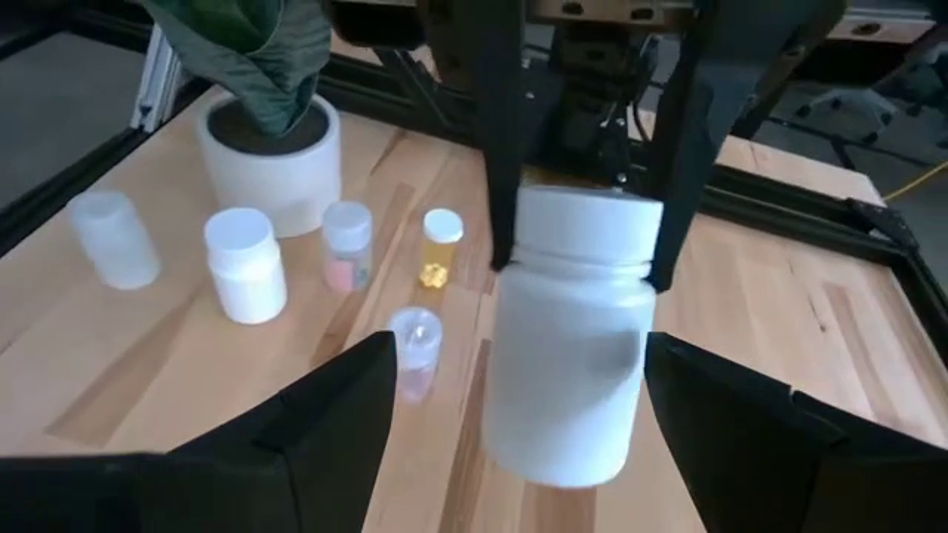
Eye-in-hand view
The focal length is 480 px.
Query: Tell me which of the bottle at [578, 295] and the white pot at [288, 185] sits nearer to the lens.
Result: bottle
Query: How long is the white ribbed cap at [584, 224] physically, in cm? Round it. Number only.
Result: 3
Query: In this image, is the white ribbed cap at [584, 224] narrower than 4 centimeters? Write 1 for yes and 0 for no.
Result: 1
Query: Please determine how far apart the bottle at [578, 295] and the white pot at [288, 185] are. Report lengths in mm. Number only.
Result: 276
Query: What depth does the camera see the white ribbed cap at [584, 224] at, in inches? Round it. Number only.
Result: 4
